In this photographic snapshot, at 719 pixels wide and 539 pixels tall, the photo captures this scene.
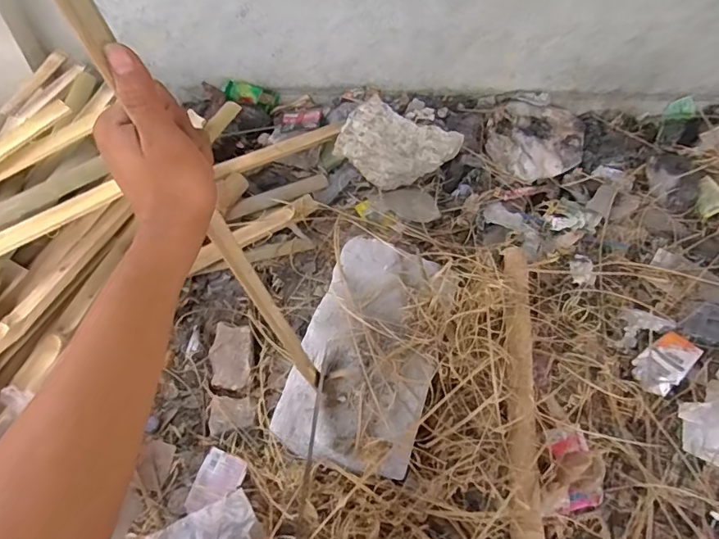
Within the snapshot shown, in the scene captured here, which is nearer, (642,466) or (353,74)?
(642,466)

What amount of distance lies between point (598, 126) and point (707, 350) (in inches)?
22.11

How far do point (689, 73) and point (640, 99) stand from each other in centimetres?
10.3

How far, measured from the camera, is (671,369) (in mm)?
809

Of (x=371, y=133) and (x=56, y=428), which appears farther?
(x=371, y=133)

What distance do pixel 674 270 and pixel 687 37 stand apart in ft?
1.61

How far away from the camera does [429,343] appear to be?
2.439ft

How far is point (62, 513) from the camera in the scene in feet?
0.86

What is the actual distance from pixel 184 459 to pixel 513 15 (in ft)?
3.23

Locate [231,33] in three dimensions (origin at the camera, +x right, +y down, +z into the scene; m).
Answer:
(-0.257, -0.474, 1.019)

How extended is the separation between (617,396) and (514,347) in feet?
0.59

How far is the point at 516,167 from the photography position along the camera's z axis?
1.03 metres

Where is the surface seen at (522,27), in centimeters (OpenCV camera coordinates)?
(32.5, -48.2, 101.0)

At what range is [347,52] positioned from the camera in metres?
1.06

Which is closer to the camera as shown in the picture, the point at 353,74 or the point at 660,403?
the point at 660,403

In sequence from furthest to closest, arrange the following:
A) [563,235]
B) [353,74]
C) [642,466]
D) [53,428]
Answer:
1. [353,74]
2. [563,235]
3. [642,466]
4. [53,428]

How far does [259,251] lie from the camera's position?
0.93 m

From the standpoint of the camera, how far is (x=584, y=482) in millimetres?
701

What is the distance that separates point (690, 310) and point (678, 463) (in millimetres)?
287

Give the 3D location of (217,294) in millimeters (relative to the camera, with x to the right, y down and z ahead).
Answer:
(-255, 45, 912)

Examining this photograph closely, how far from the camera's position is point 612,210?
3.373 ft

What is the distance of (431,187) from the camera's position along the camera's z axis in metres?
1.02

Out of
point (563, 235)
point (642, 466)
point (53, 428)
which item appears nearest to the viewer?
point (53, 428)
